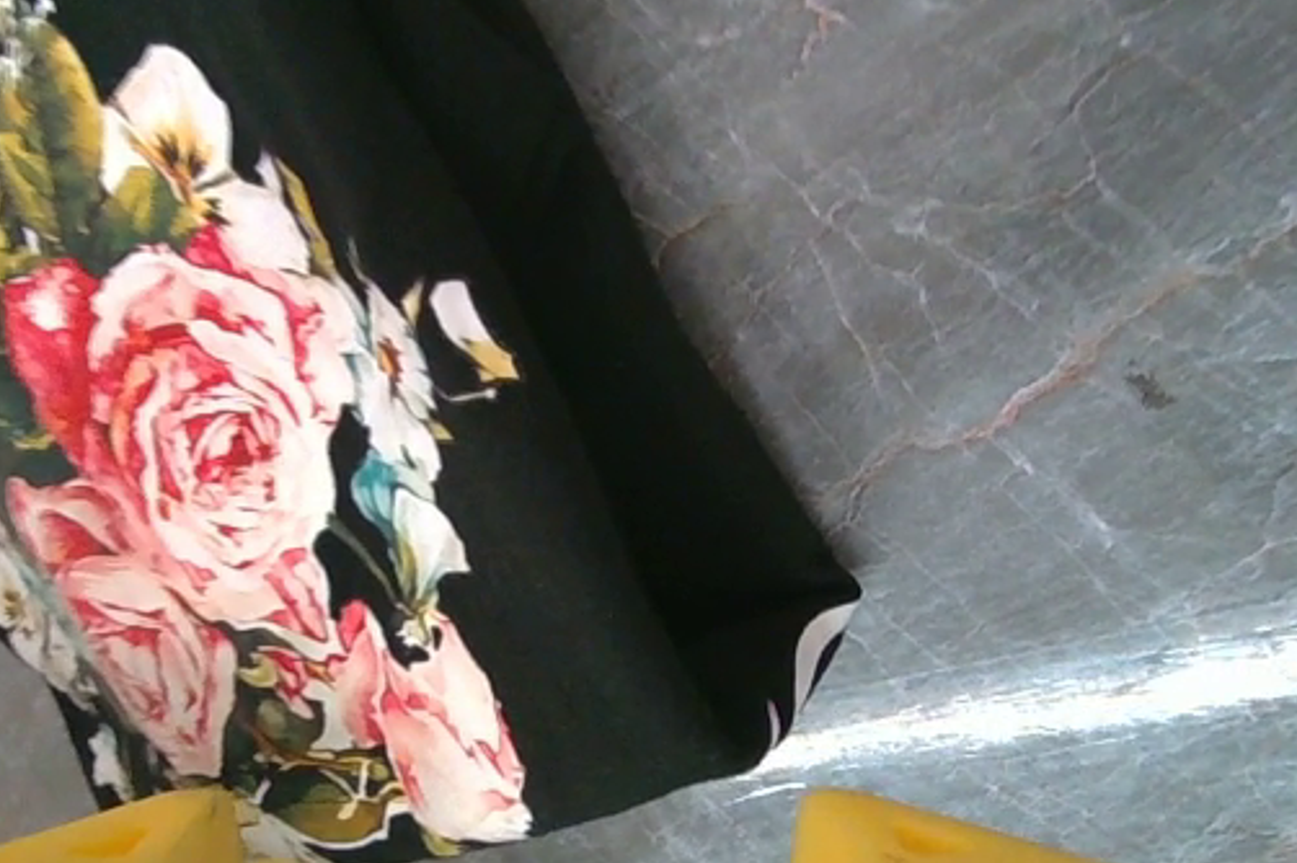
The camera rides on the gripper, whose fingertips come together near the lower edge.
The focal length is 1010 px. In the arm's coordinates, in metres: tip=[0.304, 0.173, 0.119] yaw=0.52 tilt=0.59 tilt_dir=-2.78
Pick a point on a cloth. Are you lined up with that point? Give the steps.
Cloth: pixel (158, 192)
Where the gripper would land: (844, 480)
Gap right in the image ~ -0.123 m
Gap up in the image ~ 0.045 m
Image right, in the arm's axes = (cos(yaw), sin(yaw)) = (cos(0.52), sin(0.52)) = (0.868, 0.497)
Image up, in the arm's axes = (-sin(yaw), cos(yaw)) = (-0.497, 0.868)
Move = gap right * image right + gap up * image up = -0.123 * (0.868, 0.497) + 0.045 * (-0.497, 0.868) = (-0.129, -0.022) m
New position = tip + move = (0.304, 0.173) + (-0.129, -0.022) = (0.175, 0.151) m
Length of the move = sqrt((-0.129)**2 + (-0.022)**2) = 0.131 m
Lined up (within 0.02 m)? 0.131 >= 0.02, so no
